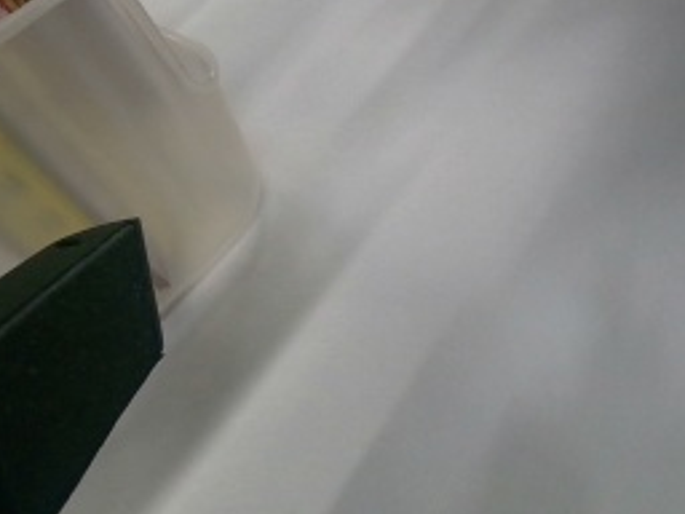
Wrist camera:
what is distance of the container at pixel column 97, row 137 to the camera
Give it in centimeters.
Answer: roughly 13.4 cm
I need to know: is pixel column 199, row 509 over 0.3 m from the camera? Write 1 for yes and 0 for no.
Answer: 0
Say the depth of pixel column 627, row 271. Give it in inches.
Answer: roughly 5.7 in
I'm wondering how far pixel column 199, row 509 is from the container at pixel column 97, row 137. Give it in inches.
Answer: roughly 3.6 in
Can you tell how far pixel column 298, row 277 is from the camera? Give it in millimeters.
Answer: roughly 177 mm
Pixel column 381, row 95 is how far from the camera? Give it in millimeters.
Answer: roughly 212 mm
